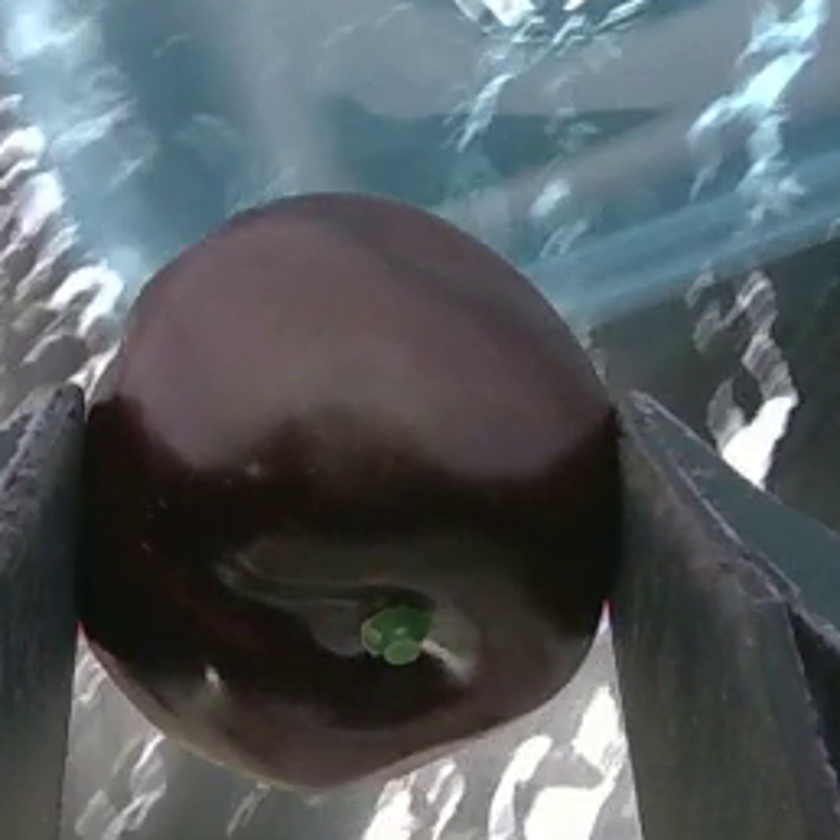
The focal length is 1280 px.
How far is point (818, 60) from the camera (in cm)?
33.1
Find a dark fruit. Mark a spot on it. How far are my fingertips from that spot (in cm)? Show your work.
Where the fingertips would meet: pixel (359, 424), depth ≈ 14.9 cm
Dark fruit: pixel (350, 535), depth ≈ 12.2 cm
Ahead = object depth - fingertip depth = 12.2 - 14.9 = -2.7 cm
Right of the fingertips ≈ -0.1 cm
Down from the fingertips ≈ 0.7 cm
Total distance = √(ahead² + right² + down²) = √((-2.7)² + (-0.1)² + 0.7²) = 2.8 cm
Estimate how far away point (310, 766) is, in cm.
13.5
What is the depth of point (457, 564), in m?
0.125
